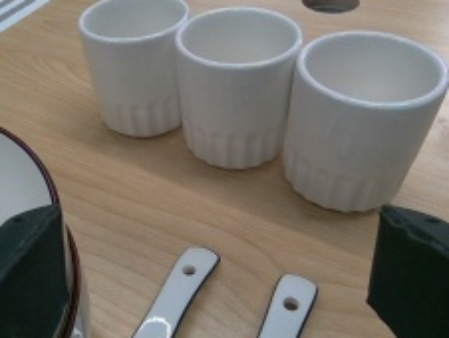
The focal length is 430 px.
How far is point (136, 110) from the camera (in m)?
0.251
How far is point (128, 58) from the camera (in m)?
0.225
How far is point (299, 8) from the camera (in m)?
0.378
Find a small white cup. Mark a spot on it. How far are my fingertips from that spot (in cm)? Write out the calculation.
Where the fingertips would meet: at (213, 230), depth ~ 11.2 cm
Small white cup: at (372, 78), depth ~ 21.6 cm
Forward = object depth - fingertip depth = 21.6 - 11.2 = 10.4 cm
Right of the fingertips ~ 8.8 cm
Down from the fingertips ~ -7.0 cm
Total distance = sqrt(forward**2 + right**2 + down**2) = sqrt(10.4**2 + 8.8**2 + (-7.0)**2) = 15.3 cm
